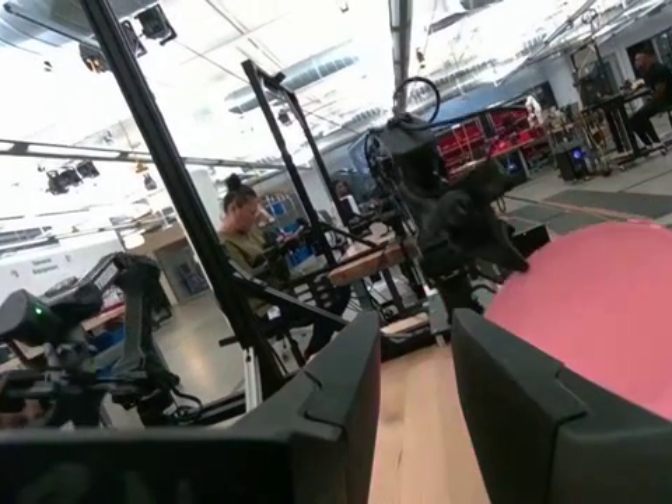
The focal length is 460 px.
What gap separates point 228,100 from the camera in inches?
180.06

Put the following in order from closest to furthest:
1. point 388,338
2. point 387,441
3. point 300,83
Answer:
1. point 387,441
2. point 388,338
3. point 300,83

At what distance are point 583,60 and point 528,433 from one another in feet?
19.442

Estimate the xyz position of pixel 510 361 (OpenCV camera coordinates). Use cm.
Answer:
(3.0, 1.9, 7.5)

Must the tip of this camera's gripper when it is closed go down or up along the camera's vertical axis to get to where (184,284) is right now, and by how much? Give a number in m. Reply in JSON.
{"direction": "down", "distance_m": 0.317}

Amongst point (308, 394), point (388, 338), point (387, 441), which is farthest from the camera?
point (388, 338)

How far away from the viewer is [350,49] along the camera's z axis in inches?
173.86

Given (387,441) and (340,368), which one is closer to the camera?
(340,368)

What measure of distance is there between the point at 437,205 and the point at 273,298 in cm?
35.7

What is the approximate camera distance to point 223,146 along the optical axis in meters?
4.609

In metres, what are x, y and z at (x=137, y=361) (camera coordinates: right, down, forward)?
(-0.334, 0.187, 0.806)

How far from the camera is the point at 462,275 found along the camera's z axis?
0.741 meters

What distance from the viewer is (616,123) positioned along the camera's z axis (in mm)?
4759

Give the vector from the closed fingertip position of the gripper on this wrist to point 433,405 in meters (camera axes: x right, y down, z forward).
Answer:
(0.097, 0.167, 0.433)

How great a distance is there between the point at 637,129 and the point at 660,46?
86.5 centimetres

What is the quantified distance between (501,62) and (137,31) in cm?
359.7

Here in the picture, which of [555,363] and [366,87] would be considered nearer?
[555,363]

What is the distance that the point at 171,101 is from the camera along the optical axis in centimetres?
437.8

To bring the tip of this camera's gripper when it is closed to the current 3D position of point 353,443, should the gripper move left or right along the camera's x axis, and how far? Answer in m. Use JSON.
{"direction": "left", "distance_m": 0.019}

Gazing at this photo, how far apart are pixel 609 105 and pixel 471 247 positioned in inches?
209.37

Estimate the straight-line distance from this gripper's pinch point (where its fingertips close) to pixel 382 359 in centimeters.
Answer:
66.3

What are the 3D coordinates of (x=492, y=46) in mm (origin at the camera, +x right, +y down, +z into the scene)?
(1693, -2223, 4766)

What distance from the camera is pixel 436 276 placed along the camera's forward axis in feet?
2.380

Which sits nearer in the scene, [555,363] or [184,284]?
[555,363]

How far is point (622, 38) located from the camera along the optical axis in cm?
464.1

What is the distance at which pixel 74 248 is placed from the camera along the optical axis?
178.28 inches
